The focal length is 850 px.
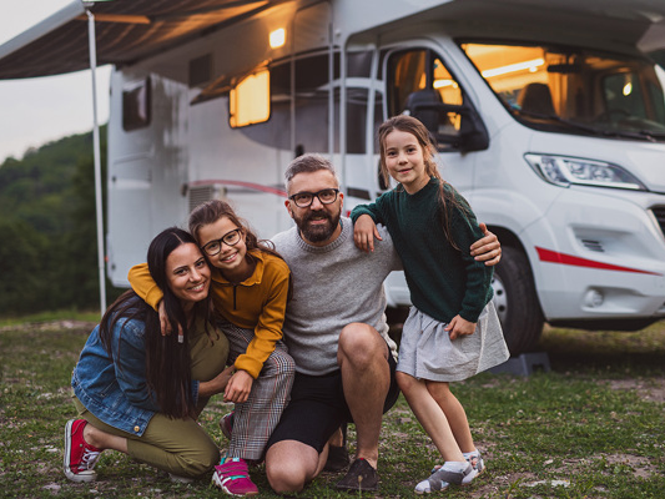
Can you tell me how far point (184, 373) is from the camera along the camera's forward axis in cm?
309

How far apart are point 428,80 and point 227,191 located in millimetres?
2037

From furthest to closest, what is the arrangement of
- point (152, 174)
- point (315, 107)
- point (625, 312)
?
point (152, 174), point (315, 107), point (625, 312)

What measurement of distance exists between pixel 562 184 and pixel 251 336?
2.48m

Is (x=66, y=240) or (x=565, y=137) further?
(x=66, y=240)

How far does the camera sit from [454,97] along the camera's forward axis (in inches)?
216

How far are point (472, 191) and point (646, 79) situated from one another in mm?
1664

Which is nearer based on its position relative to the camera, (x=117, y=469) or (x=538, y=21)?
(x=117, y=469)

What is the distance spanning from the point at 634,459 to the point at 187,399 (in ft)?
5.99

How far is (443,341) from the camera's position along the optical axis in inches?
123

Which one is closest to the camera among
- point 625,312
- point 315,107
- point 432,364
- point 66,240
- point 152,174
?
point 432,364

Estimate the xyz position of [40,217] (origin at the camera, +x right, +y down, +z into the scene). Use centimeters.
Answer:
(-1593, -174, 4629)

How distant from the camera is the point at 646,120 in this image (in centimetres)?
576

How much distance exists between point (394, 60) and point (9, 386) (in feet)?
10.7

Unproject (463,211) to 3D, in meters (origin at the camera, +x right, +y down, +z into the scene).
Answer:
(0.49, -0.14, 3.13)

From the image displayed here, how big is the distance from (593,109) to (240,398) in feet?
11.9

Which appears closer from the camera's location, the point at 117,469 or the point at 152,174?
the point at 117,469

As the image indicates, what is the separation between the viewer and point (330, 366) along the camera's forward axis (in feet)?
11.0

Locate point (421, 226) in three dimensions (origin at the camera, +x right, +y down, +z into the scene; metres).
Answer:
(0.33, -0.09, 3.19)

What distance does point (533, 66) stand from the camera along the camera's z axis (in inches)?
218

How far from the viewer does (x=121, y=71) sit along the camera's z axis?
8.53 meters

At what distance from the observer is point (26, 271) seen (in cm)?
3888

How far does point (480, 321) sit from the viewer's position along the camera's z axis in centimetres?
317
